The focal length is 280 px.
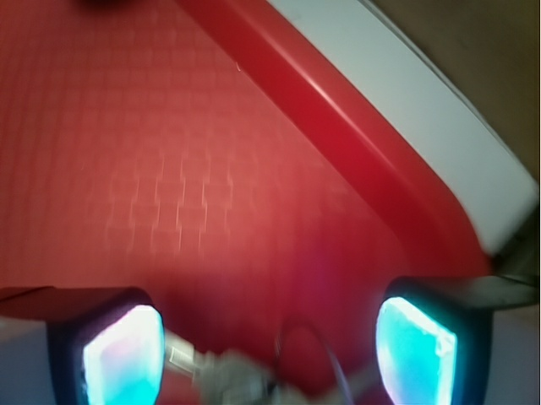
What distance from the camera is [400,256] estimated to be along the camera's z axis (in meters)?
0.105

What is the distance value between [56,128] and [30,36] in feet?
0.168

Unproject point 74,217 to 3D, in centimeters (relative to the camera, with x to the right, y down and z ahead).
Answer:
(-7.2, 0.4, 10.8)

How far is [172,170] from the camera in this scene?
0.109m

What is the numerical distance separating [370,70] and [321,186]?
52 millimetres

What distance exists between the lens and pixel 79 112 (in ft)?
0.365

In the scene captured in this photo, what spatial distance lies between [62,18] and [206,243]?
0.123 metres

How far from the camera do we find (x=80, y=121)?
0.111 meters

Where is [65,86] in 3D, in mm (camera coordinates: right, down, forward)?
(-82, -51, 112)

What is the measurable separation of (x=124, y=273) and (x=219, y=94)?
80 mm

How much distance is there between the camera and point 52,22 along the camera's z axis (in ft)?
0.377

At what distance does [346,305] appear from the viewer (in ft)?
0.340

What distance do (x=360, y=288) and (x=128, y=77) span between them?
0.126 metres

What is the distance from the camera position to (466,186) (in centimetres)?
10.6

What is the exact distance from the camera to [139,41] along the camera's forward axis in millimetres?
114

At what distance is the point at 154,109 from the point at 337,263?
95 mm

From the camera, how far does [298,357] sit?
0.334ft

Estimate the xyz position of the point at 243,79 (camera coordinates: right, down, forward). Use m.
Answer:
(-0.006, -0.052, 0.112)
